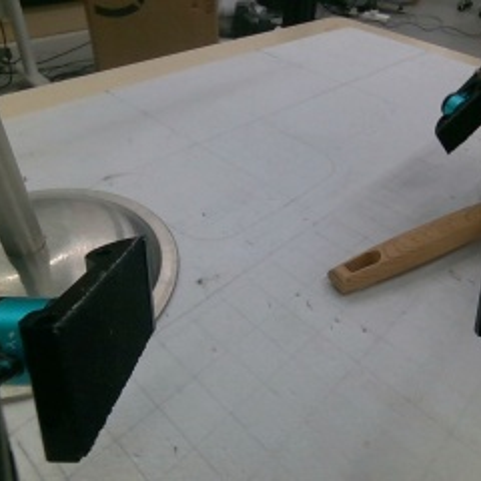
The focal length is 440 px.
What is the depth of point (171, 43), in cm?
172.4
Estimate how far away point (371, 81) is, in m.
0.481
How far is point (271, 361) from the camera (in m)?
0.202
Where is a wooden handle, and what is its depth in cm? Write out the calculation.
Pixel: (433, 239)
Opposite edges: (408, 231), (422, 264)
Size in the image = sqrt((422 - 408)**2 + (264 - 231)**2) = 36 px
Real size ~ 2.1 cm
Distance from the camera = focal length * real size / size in the image = 440 * 2.1 / 36 = 25.7 cm
